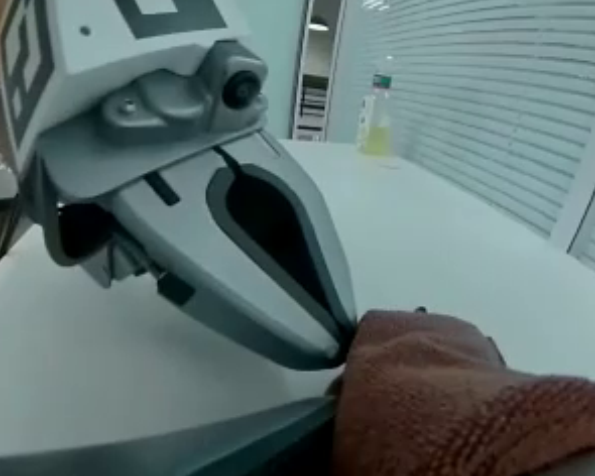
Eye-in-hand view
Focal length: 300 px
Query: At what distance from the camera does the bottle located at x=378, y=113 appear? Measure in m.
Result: 0.631m
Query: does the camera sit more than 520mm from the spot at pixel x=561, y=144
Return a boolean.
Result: false
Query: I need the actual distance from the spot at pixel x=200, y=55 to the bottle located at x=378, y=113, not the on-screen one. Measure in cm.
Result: 59.7cm
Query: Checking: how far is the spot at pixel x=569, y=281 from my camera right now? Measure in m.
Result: 0.237m
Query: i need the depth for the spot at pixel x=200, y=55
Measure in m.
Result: 0.111m
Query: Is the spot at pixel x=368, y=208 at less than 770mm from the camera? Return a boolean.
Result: true
